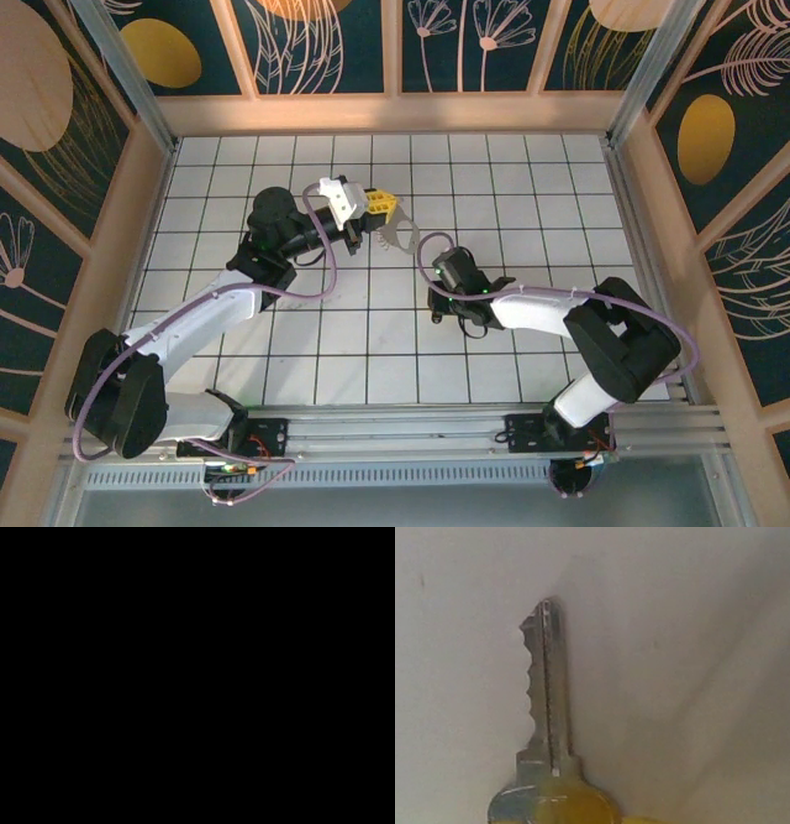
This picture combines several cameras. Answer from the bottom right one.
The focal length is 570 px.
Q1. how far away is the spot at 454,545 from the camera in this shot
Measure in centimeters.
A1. 10.9 cm.

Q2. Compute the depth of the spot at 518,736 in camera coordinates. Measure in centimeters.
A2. 10.6 cm.

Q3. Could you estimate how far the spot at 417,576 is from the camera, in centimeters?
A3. 11.1 cm.

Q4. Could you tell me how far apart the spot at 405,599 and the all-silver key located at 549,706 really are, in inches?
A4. 1.4 in.

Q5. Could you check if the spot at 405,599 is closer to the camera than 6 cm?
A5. No.

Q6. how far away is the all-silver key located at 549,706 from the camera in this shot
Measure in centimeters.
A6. 10.4 cm.

